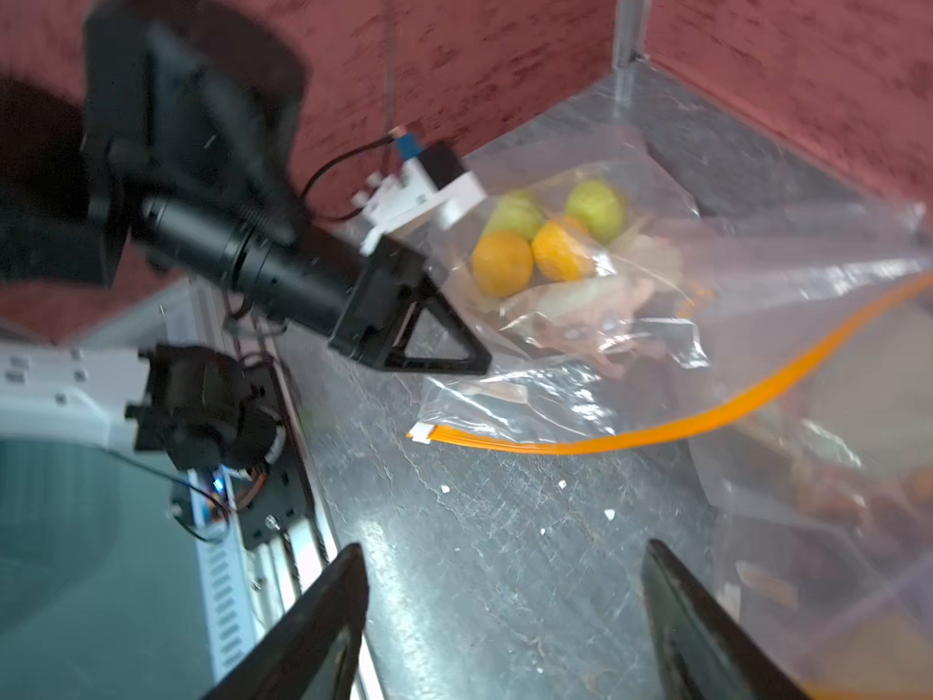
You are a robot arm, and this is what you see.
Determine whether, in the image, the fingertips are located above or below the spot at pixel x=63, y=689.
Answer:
above
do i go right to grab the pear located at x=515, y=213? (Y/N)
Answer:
Y
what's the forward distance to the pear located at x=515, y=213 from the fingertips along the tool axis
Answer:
0.421 m
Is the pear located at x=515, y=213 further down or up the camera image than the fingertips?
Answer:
up
